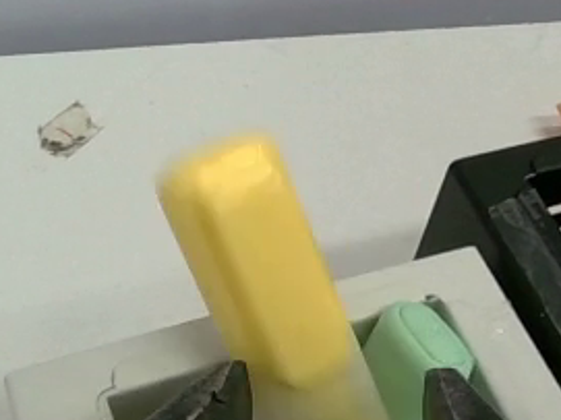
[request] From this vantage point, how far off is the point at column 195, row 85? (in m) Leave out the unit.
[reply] 0.400
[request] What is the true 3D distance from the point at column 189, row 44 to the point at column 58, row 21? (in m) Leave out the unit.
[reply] 0.064
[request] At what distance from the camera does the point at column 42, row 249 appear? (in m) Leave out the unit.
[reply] 0.335
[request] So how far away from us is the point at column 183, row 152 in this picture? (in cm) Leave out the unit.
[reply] 37.3
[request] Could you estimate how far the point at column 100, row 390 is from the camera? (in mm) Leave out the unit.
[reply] 159
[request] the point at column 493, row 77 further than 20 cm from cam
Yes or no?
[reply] Yes.
